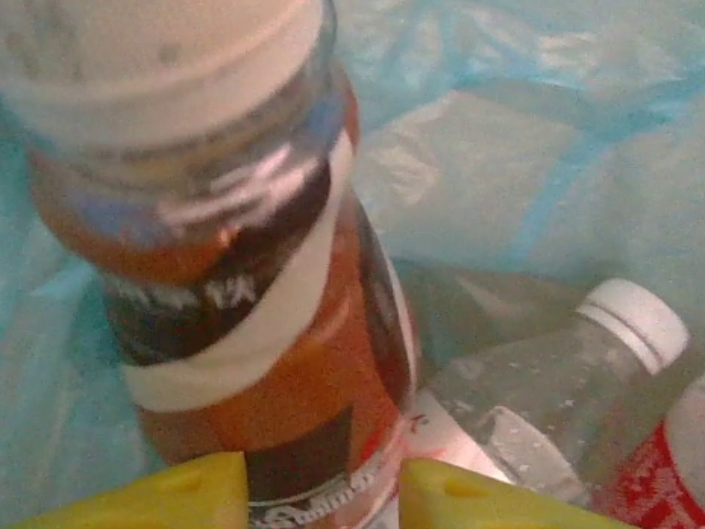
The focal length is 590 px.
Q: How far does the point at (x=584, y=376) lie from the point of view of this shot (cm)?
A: 19.2 cm
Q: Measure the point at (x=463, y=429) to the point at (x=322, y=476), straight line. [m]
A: 0.071 m
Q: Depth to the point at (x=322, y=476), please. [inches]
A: 4.5 in
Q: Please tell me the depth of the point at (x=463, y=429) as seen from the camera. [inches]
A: 6.9 in
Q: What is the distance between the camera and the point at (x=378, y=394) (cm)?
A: 11.0 cm
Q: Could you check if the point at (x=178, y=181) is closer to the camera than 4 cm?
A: nope
